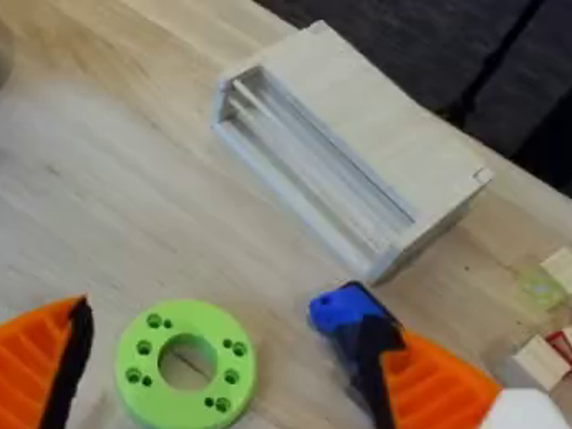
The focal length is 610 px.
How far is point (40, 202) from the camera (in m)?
0.433
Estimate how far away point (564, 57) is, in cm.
195.0
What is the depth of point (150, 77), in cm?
49.9
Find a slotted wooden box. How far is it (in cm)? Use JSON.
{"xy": [367, 166], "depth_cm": 42.1}
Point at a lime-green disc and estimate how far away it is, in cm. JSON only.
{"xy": [183, 414], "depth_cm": 36.1}
